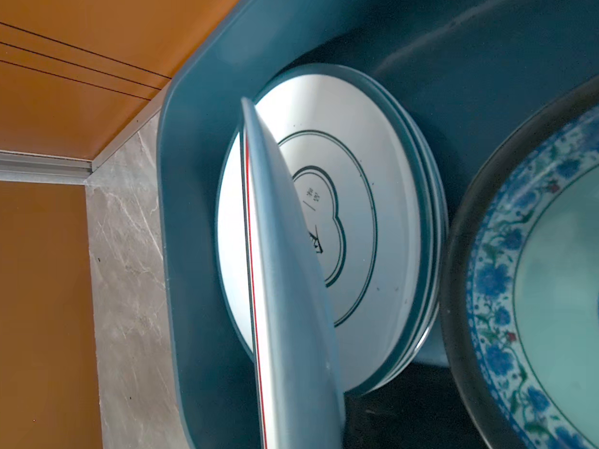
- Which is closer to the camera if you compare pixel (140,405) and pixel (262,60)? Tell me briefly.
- Pixel (262,60) is nearer the lens.
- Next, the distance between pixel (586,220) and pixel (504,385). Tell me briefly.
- Roughly 0.066 m.
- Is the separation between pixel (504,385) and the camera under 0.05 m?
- nope
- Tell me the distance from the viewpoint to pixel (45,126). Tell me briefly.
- About 0.565 m.
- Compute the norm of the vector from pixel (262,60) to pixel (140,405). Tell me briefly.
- 0.505 m or so.
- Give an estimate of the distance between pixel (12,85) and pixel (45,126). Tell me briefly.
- I'd say 0.128 m.
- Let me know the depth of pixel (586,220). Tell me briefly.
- Close to 0.106 m.
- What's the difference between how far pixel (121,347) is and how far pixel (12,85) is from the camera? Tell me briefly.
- 0.114 m behind.
